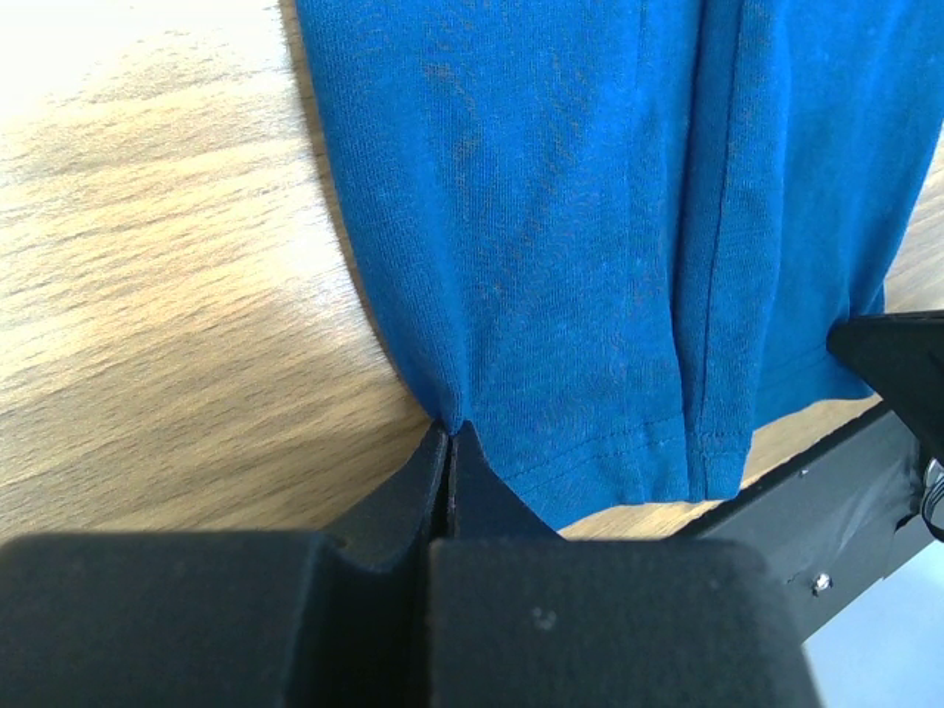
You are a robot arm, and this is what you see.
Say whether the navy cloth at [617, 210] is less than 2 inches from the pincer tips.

Nope.

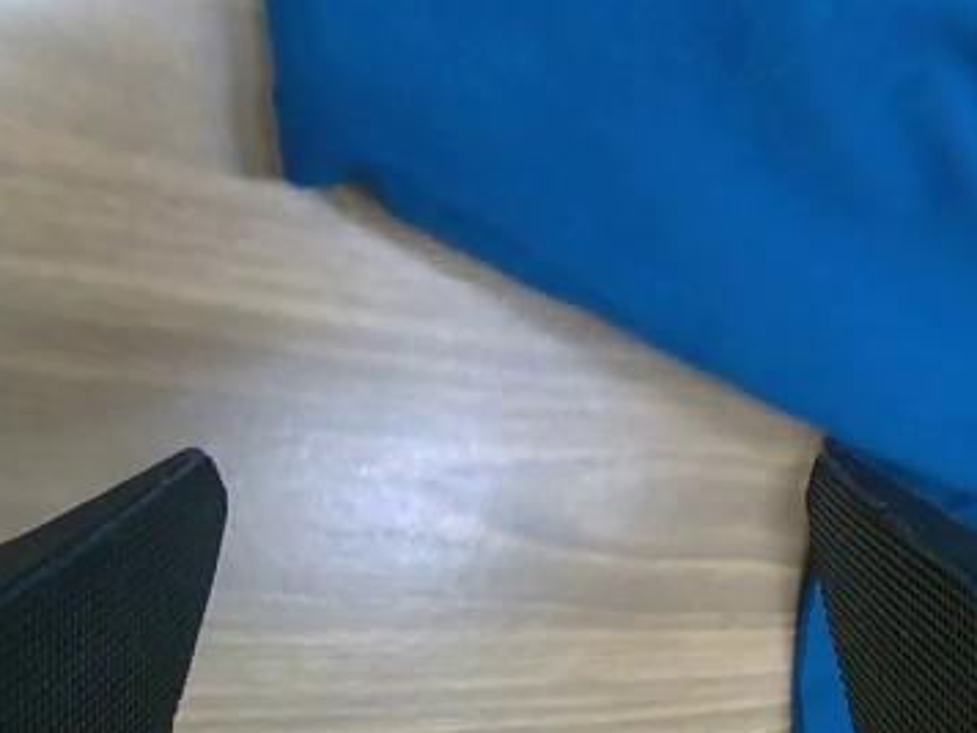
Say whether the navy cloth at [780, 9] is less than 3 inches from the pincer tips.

Nope.

